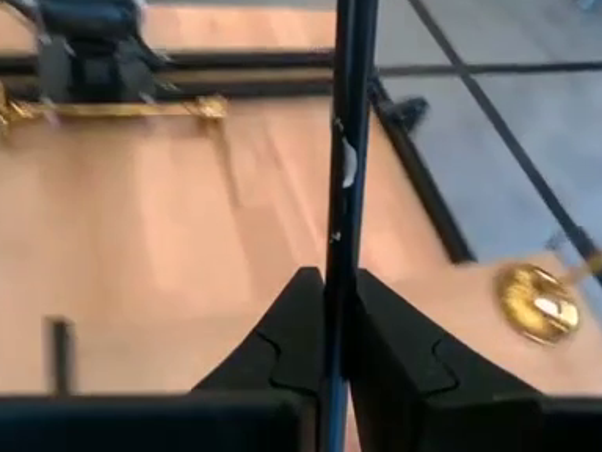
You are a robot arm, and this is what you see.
- How much distance separates the camera from the black candlestick at (345, 160), in centimeters?
- 8.4 cm
- Camera-to-surface at (456, 143) range, in centimeters?
- 201.2 cm
- Am I right that the surface at (124, 189) is closer to the camera than the surface at (391, 49), or not? Yes or no?
- Yes
- What's the camera's distance to the surface at (11, 66), in centimeters?
- 56.8 cm
- What depth would a depth sensor at the camera report for the surface at (195, 228), in centimeters?
- 53.7 cm
- For the log: distance between the black candlestick at (345, 160) and the surface at (391, 49), in centimeters?
- 234.6 cm
- Is the surface at (439, 306) out past 50 cm from the camera? Yes or no?
- No
